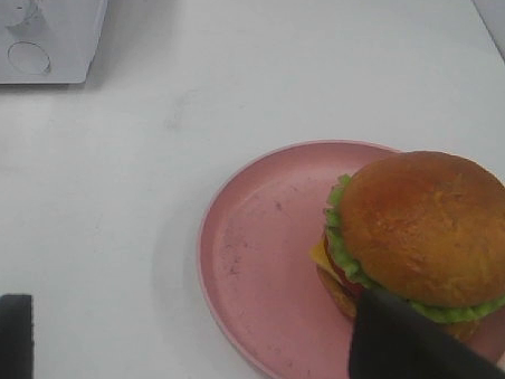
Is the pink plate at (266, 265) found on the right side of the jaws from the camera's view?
yep

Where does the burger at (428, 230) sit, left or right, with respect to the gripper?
right

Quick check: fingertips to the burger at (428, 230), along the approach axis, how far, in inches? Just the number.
6.2

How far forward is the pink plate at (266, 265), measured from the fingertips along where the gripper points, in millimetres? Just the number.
247

